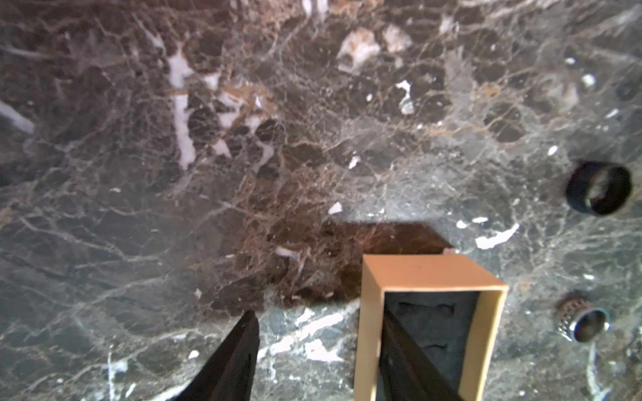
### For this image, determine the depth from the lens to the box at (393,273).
0.089 m.

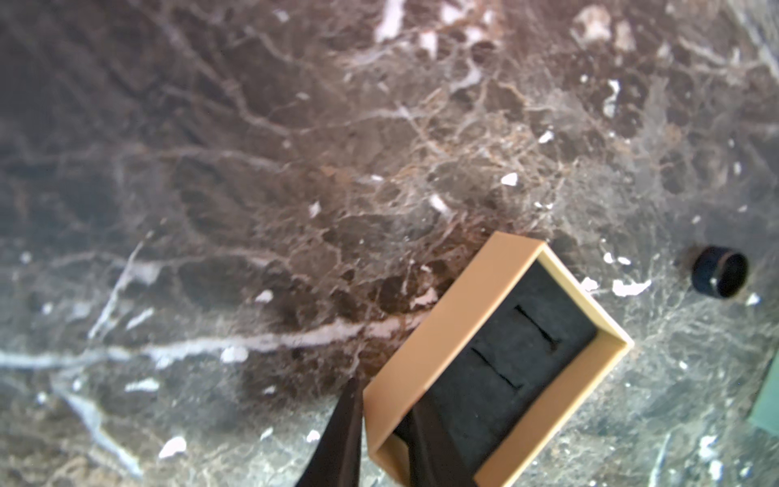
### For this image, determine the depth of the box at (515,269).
0.080 m.

